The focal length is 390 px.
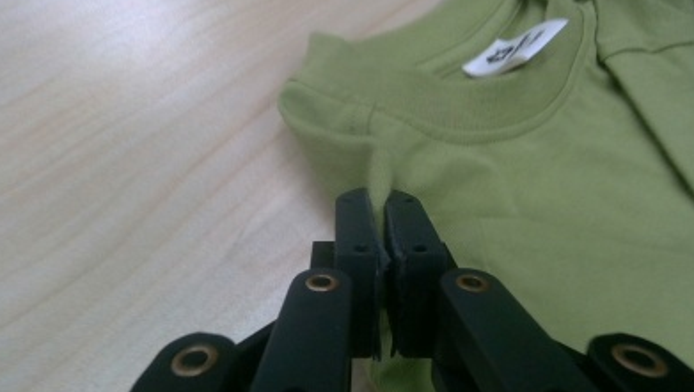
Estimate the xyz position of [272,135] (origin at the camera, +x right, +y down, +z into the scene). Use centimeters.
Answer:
(-2.6, -2.1, 13.3)

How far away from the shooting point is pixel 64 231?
0.366ft

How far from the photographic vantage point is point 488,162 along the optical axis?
0.128 metres

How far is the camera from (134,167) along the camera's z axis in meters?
0.124

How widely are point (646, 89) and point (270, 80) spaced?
151 millimetres

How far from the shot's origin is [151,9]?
0.157 m

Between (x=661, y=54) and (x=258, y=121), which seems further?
(x=661, y=54)

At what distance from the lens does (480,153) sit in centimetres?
13.0

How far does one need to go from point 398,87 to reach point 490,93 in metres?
0.035

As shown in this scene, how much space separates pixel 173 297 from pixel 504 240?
0.312 feet

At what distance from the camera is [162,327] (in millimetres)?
103

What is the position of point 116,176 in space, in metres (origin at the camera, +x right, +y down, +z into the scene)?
(-0.074, -0.006, 0.121)

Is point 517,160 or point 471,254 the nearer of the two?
point 471,254

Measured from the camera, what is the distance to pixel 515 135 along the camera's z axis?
138mm

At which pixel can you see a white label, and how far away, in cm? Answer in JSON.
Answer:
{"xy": [515, 47], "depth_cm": 15.2}

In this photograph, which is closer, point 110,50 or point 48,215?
point 48,215

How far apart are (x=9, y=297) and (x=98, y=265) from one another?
23mm

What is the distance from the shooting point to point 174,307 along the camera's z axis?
0.346ft
